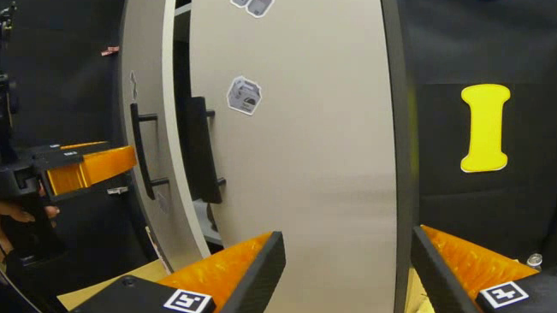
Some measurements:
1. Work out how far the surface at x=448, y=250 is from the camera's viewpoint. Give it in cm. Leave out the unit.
10.3
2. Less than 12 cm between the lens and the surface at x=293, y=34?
no
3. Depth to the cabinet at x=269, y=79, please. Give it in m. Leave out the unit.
0.325
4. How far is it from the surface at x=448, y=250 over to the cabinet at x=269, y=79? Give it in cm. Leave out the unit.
28.9
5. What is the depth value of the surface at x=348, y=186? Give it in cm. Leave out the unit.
31.3
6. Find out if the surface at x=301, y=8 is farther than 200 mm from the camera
yes
